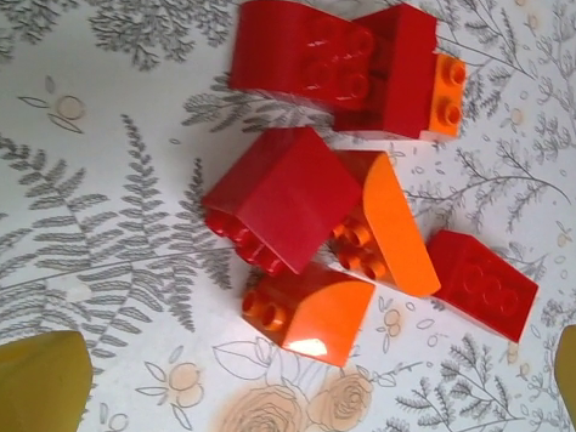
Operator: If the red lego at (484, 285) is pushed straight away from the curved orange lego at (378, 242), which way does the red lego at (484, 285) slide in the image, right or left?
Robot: right
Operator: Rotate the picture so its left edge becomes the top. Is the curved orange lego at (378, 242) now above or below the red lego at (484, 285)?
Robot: above
